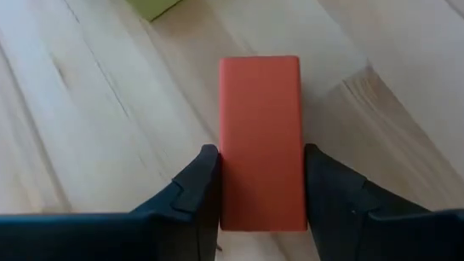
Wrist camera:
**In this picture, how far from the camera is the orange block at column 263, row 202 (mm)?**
about 89mm

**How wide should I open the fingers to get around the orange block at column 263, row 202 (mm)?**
about 28mm

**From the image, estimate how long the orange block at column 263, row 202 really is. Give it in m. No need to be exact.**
about 0.06m

